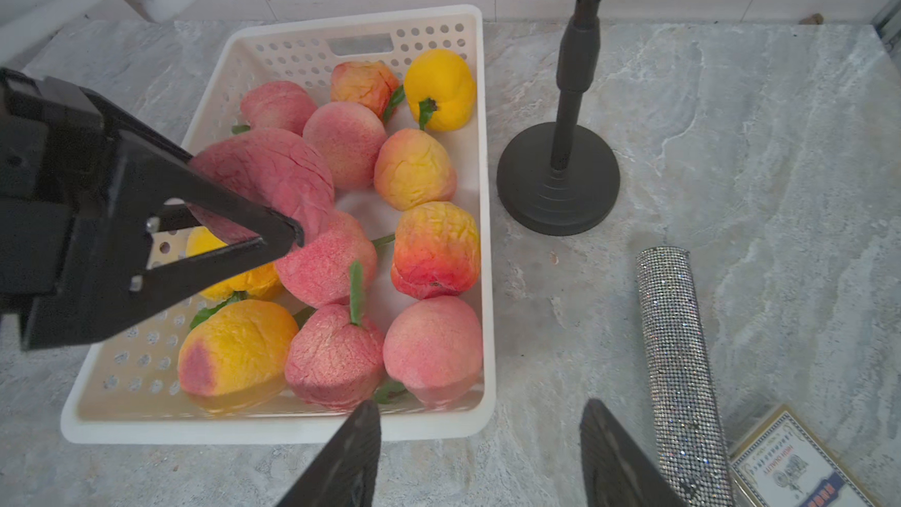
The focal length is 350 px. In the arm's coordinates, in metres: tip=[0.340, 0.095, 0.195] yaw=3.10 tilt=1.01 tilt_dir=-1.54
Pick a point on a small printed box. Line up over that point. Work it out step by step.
Small printed box: at (791, 467)
Going straight down, the gripper lands at: (506, 430)
Error right in the picture ≈ 0.175 m
Error up in the picture ≈ -0.018 m
Picture right, in the arm's axes = (cos(yaw), sin(yaw)) = (cos(3.10), sin(3.10)) = (-0.999, 0.042)
Picture up, in the arm's axes = (-sin(yaw), cos(yaw)) = (-0.042, -0.999)
Move = error right × picture right + error up × picture up = 0.175 × (-0.999, 0.042) + (-0.018) × (-0.042, -0.999) = (-0.174, 0.025) m
Target = tip + move = (0.340, 0.095) + (-0.174, 0.025) = (0.166, 0.120) m
Length of the move = √((-0.174)² + 0.025²) = 0.176 m
Lined up before the move (within 0.02 m)? 0.176 ≥ 0.02, so no
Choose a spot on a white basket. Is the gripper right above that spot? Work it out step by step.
White basket: at (266, 427)
Going straight down, the gripper lands at: (506, 430)
Error right in the picture ≈ -0.128 m
Error up in the picture ≈ -0.001 m
Picture right, in the arm's axes = (cos(yaw), sin(yaw)) = (cos(3.10), sin(3.10)) = (-0.999, 0.042)
Picture up, in the arm's axes = (-sin(yaw), cos(yaw)) = (-0.042, -0.999)
Move = error right × picture right + error up × picture up = -0.128 × (-0.999, 0.042) + (-0.001) × (-0.042, -0.999) = (0.128, -0.004) m
Target = tip + move = (0.340, 0.095) + (0.128, -0.004) = (0.468, 0.091) m
Length of the move = √(0.128² + (-0.004)²) = 0.128 m
Lined up (within 0.02 m)? 0.128 ≥ 0.02, so no
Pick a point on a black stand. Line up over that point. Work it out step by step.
Black stand: at (559, 180)
Going straight down, the gripper lands at: (506, 430)
Error right in the picture ≈ 0.054 m
Error up in the picture ≈ 0.183 m
Picture right, in the arm's axes = (cos(yaw), sin(yaw)) = (cos(3.10), sin(3.10)) = (-0.999, 0.042)
Picture up, in the arm's axes = (-sin(yaw), cos(yaw)) = (-0.042, -0.999)
Move = error right × picture right + error up × picture up = 0.054 × (-0.999, 0.042) + 0.183 × (-0.042, -0.999) = (-0.062, -0.181) m
Target = tip + move = (0.340, 0.095) + (-0.062, -0.181) = (0.278, -0.086) m
Length of the move = √((-0.062)² + (-0.181)²) = 0.191 m
Lined up before the move (within 0.02 m)? 0.191 ≥ 0.02, so no
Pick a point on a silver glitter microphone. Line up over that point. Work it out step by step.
Silver glitter microphone: at (676, 369)
Going straight down, the gripper lands at: (506, 430)
Error right in the picture ≈ 0.113 m
Error up in the picture ≈ 0.032 m
Picture right, in the arm's axes = (cos(yaw), sin(yaw)) = (cos(3.10), sin(3.10)) = (-0.999, 0.042)
Picture up, in the arm's axes = (-sin(yaw), cos(yaw)) = (-0.042, -0.999)
Move = error right × picture right + error up × picture up = 0.113 × (-0.999, 0.042) + 0.032 × (-0.042, -0.999) = (-0.114, -0.027) m
Target = tip + move = (0.340, 0.095) + (-0.114, -0.027) = (0.226, 0.068) m
Length of the move = √((-0.114)² + (-0.027)²) = 0.117 m
Lined up before the move (within 0.02 m)? 0.117 ≥ 0.02, so no
